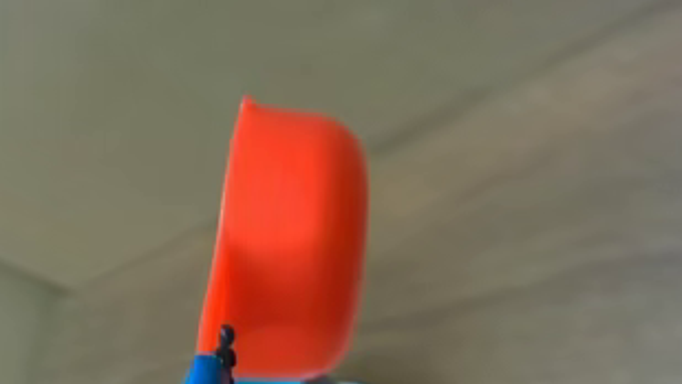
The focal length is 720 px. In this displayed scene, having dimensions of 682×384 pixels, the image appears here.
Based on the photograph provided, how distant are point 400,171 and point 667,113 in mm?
204

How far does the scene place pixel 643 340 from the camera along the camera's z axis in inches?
14.56

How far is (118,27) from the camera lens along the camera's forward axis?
20.34 inches

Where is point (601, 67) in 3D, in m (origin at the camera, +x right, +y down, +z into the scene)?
(0.154, -0.074, 0.473)

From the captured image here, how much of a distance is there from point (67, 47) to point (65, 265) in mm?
554

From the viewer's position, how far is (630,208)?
1.347ft

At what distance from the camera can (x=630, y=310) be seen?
382 millimetres

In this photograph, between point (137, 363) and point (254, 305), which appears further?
point (137, 363)

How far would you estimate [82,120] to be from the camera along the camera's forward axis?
0.638 m

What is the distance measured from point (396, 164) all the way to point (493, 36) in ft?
0.442

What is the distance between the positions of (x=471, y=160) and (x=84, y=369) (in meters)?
0.632

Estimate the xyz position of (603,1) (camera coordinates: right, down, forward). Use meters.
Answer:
(0.149, -0.109, 0.455)

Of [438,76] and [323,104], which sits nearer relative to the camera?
[438,76]

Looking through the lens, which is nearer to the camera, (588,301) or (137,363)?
(588,301)

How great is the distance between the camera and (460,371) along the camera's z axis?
44.2cm

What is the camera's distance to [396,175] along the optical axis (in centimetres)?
57.9

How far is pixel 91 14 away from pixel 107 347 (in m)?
0.513

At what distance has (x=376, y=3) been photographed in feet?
1.546

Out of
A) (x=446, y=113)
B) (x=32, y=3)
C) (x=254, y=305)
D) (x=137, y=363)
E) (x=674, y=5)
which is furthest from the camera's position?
(x=137, y=363)

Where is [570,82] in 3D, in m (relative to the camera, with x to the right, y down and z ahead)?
(0.141, -0.067, 0.486)

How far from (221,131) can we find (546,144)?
273 mm

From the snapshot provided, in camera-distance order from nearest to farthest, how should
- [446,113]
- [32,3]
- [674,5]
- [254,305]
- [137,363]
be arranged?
[254,305]
[674,5]
[32,3]
[446,113]
[137,363]

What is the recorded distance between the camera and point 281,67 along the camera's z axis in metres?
0.536
